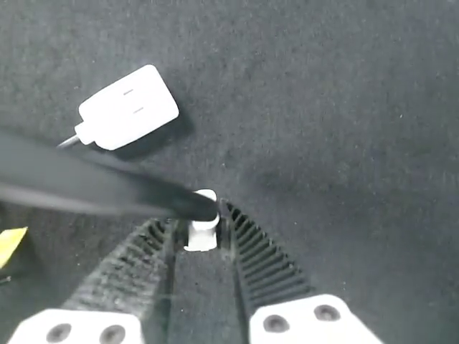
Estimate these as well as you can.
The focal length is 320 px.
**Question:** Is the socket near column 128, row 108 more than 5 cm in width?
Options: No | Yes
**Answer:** No

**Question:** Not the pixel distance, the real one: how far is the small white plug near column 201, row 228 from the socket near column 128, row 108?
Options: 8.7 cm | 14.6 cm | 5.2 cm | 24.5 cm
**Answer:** 8.7 cm

